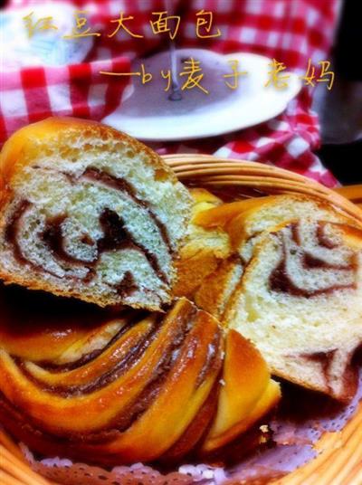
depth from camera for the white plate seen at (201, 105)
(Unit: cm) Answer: 87 centimetres
